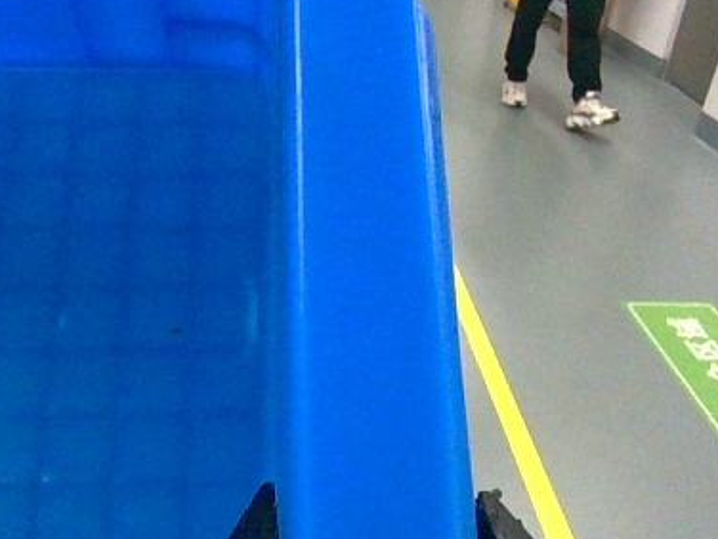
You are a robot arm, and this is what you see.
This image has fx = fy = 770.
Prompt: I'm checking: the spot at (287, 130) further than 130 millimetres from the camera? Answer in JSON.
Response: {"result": false}

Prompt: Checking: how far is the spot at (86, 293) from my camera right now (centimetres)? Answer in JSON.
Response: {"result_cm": 24.0}

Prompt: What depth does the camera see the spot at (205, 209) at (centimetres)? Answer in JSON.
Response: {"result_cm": 25.6}

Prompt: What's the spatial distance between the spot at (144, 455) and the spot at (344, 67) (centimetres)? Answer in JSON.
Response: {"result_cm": 15.9}

